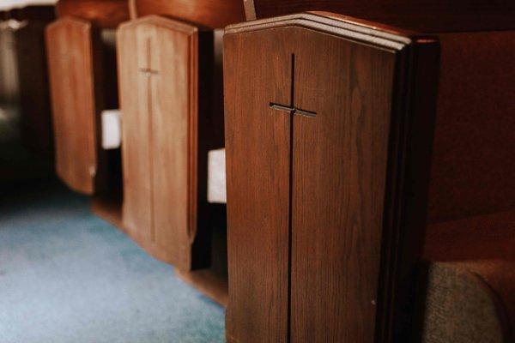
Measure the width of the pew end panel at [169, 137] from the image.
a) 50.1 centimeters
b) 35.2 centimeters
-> b
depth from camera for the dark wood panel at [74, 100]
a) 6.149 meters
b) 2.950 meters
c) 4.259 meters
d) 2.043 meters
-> c
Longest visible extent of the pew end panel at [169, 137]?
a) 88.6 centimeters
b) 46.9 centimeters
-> a
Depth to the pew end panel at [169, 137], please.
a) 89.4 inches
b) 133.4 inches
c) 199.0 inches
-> b
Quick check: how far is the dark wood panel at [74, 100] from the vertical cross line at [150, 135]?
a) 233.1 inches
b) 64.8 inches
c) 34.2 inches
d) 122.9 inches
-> c
